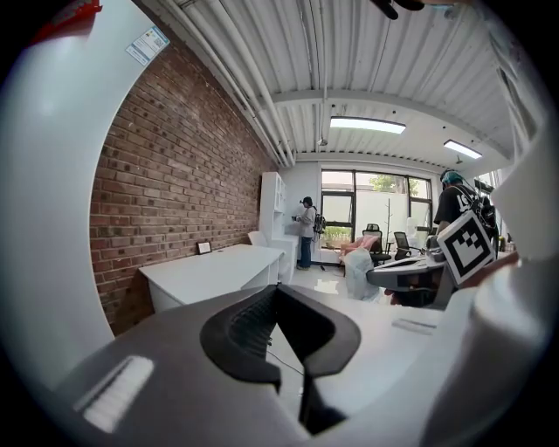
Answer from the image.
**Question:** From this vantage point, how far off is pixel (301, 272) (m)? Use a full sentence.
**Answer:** The depth of pixel (301, 272) is 2.74 metres.

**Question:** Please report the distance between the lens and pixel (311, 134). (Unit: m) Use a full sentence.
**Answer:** The distance between the lens and pixel (311, 134) is 2.51 metres.

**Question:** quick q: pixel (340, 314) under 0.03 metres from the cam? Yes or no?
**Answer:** no

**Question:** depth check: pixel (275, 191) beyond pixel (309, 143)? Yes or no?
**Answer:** no

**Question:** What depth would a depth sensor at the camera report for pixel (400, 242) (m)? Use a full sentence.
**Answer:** The distance from the camera to pixel (400, 242) is 2.33 metres.

